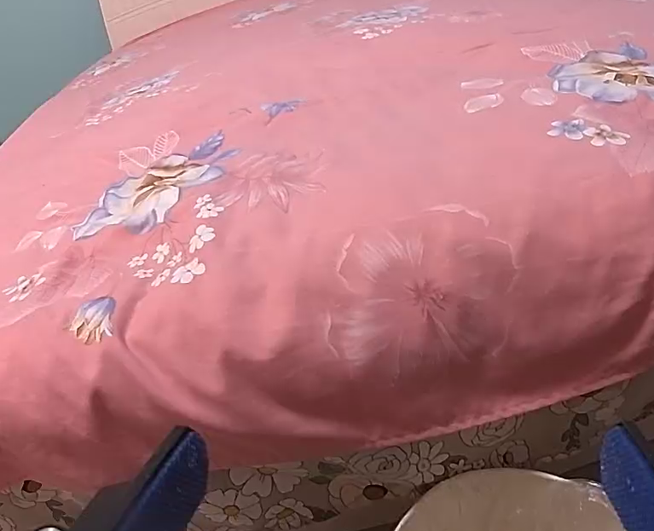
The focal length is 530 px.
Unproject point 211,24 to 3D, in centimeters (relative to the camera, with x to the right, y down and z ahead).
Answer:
(-45.9, -89.8, 178.5)

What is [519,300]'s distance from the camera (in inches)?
14.84

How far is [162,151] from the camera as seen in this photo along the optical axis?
27.56 inches

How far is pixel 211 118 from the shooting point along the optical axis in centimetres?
75.5

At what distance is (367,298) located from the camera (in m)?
0.39

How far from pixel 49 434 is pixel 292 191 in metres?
0.32

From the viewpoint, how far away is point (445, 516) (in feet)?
1.62

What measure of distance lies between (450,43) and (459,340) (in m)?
0.61

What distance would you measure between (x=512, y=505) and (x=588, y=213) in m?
0.33

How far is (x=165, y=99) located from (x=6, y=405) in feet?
2.38

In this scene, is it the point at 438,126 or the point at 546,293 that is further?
the point at 438,126

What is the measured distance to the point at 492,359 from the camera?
38.9cm

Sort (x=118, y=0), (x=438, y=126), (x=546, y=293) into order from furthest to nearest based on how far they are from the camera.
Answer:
(x=118, y=0), (x=438, y=126), (x=546, y=293)

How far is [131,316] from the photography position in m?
0.41

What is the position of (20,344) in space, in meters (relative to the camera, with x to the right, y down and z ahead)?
(-0.282, 0.067, 0.413)

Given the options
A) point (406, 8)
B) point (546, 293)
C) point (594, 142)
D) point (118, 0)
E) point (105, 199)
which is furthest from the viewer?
point (118, 0)

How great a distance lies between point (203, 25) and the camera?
178.3cm

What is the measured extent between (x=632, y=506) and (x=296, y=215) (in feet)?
1.28

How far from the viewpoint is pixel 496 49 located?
71.8 cm

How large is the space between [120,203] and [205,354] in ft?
0.99

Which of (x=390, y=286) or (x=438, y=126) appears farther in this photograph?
(x=438, y=126)

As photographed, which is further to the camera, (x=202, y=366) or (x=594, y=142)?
(x=594, y=142)

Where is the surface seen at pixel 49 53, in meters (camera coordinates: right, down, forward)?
(-1.417, -1.048, 2.188)
